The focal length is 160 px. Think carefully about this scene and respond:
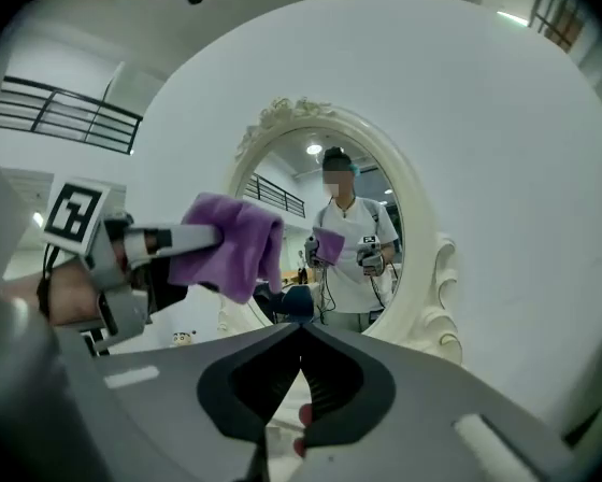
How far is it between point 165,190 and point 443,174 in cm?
101.7

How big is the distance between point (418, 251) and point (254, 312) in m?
0.431

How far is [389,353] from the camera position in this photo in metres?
0.062

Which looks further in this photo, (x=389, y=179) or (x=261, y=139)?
(x=261, y=139)

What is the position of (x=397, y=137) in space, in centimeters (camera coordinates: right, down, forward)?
(19.3, -21.1, 26.9)

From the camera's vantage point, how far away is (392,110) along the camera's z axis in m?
0.274

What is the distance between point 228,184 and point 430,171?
0.501 meters

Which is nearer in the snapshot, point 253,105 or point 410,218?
point 410,218

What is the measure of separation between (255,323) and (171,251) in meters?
0.343

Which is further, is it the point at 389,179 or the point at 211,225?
the point at 389,179

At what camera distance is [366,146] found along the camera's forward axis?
30.8cm

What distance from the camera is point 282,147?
16.67 inches

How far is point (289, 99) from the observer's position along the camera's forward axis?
351 millimetres

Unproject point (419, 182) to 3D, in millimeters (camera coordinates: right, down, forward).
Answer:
(215, -108, 248)

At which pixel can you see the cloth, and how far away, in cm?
(233, 240), 18.4 cm

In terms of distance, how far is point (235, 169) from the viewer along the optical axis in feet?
1.433

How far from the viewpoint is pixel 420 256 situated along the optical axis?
24.8cm

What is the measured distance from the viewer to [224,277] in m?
0.172
